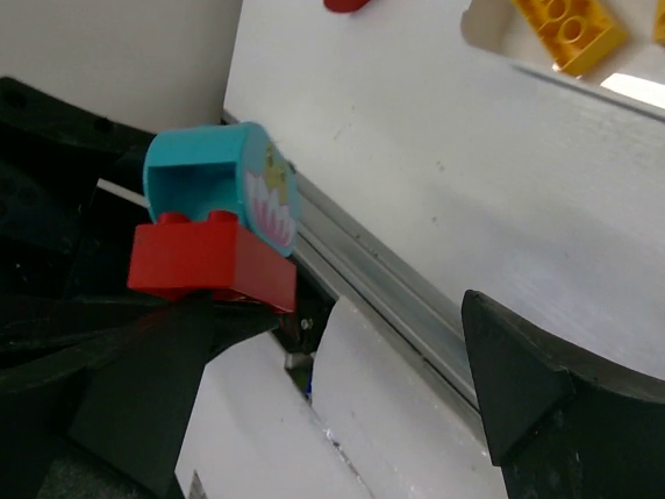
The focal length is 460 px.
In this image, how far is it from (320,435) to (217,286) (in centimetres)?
40.6

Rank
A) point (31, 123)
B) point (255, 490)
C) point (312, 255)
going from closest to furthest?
point (31, 123) → point (312, 255) → point (255, 490)

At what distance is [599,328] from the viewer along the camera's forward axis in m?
0.25

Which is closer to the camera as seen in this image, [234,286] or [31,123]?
[234,286]

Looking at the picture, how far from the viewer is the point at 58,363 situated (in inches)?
3.47

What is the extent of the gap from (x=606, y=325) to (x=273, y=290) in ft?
0.65

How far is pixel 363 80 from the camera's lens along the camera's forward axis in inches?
15.78

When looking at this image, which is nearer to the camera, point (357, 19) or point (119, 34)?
point (357, 19)

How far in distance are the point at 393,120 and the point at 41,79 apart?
0.46m

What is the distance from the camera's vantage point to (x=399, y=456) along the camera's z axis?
38.7cm

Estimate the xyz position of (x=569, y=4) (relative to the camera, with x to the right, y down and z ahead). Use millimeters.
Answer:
(124, -129, 230)

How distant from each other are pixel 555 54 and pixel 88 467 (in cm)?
26.9

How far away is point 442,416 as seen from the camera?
0.34 meters

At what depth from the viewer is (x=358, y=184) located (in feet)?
1.36

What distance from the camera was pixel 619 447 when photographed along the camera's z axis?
6.0 cm

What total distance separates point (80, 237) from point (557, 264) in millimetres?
255

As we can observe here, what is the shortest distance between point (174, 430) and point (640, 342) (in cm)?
23.5

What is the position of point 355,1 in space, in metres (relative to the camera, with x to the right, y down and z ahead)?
(0.019, -0.213, 0.386)

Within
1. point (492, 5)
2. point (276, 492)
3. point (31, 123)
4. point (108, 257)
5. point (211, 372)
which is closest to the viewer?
point (31, 123)

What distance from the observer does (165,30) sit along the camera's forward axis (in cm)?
60.2

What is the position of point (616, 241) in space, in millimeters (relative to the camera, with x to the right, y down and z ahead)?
(156, -4, 242)

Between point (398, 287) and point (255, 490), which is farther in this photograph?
point (255, 490)

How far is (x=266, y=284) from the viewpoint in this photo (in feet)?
0.51
